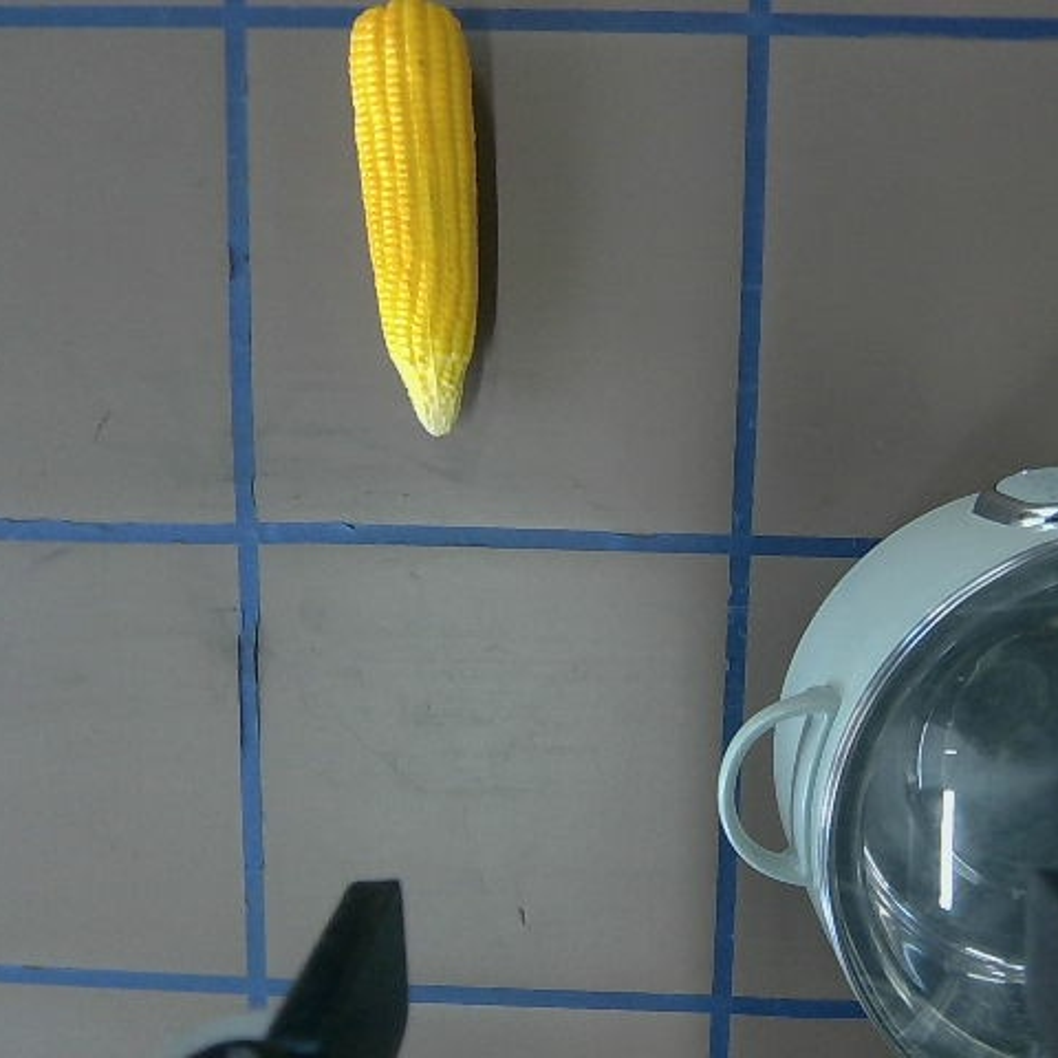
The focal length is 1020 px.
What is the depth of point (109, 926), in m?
0.524
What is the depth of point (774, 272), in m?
0.473
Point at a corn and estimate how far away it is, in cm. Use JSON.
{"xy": [408, 60], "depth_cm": 42.5}
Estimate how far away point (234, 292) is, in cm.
48.2
